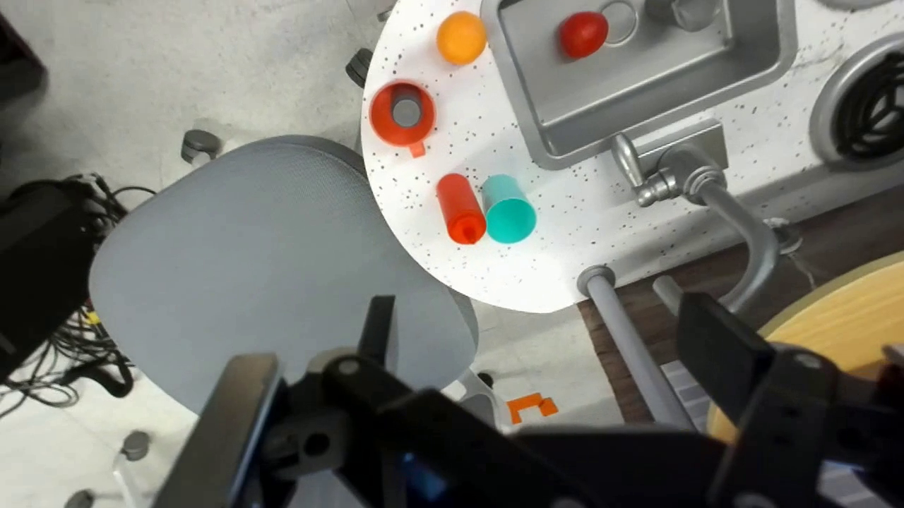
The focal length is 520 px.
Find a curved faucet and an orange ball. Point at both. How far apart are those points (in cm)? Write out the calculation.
Curved faucet: pixel (752, 236), depth ~ 39.0 cm
Orange ball: pixel (461, 37), depth ~ 41.6 cm
Gap in the image plane ~ 27.1 cm
Depth gap = 41.6 - 39.0 = 2.6 cm
Straight-line distance = sqrt(gap in the image plane**2 + depth gap**2) = sqrt(27.1**2 + 2.6**2) = 27.2 cm
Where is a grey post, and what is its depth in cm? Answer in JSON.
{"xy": [628, 339], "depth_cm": 48.6}
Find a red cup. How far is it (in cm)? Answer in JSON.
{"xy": [387, 116], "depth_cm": 43.6}
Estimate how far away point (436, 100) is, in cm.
47.4
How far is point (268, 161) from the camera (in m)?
0.59
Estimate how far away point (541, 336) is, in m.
1.40
